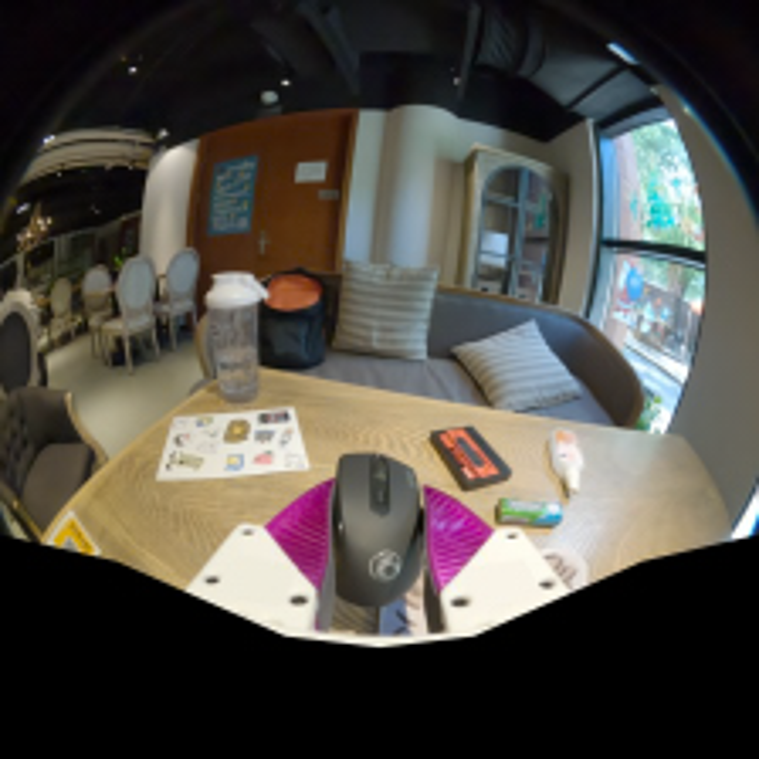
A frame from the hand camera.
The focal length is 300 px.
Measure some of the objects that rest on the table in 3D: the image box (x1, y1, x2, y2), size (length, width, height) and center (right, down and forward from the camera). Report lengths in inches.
- green battery: [495, 498, 562, 529]; [3.6, 1.0, 0.9]; [7.2, 6.5, 11.8] in

